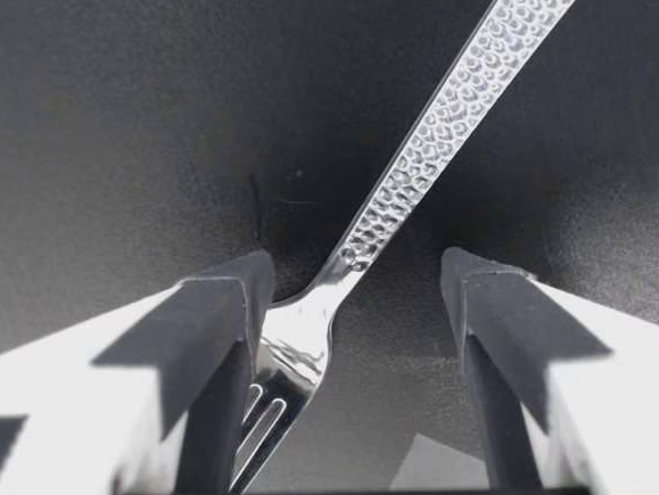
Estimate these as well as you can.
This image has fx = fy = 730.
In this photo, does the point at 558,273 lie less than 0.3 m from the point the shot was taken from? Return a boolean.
True
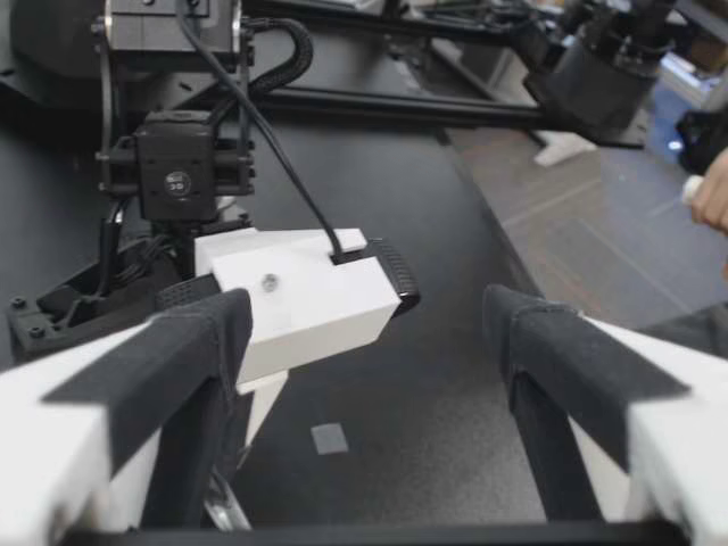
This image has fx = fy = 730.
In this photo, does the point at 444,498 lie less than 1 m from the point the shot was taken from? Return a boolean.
True
